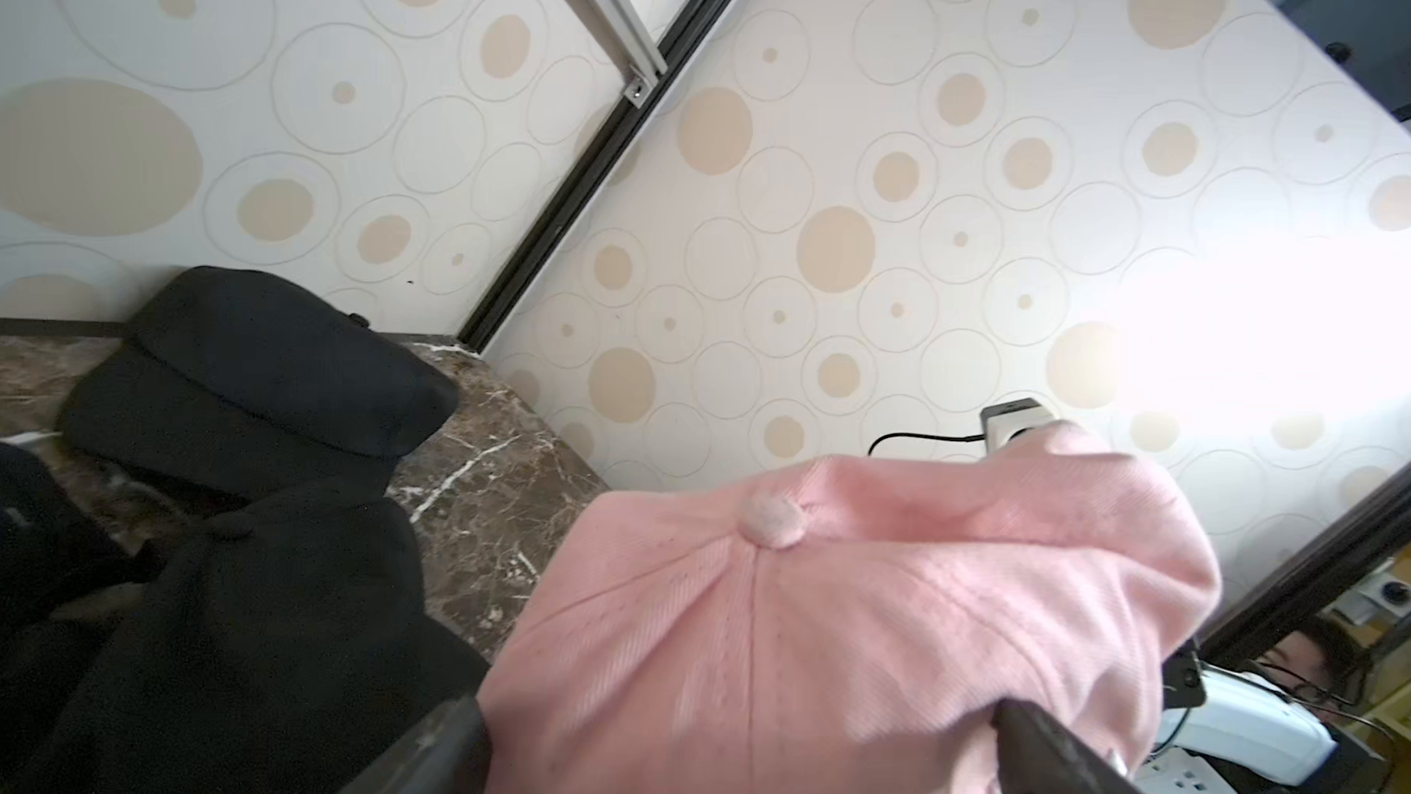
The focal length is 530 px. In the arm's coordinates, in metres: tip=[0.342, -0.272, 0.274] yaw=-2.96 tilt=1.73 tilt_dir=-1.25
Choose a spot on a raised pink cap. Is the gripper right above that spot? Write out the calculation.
Raised pink cap: pixel (846, 649)
Spot straight below the gripper: (737, 723)
Gap right in the picture ≈ 0.004 m
Gap up in the picture ≈ -0.002 m
Picture right, in the arm's axes = (cos(yaw), sin(yaw)) = (cos(-2.96), sin(-2.96)) = (-0.984, -0.181)
Picture up, in the arm's axes = (-sin(yaw), cos(yaw)) = (0.181, -0.984)
Move = gap right × picture right + gap up × picture up = 0.004 × (-0.984, -0.181) + (-0.002) × (0.181, -0.984) = (-0.004, 0.001) m
Target = tip + move = (0.342, -0.272) + (-0.004, 0.001) = (0.338, -0.271) m
Distance to move = √((-0.004)² + 0.001²) = 0.004 m
Lined up (within 0.02 m)? 0.004 < 0.02, so yes
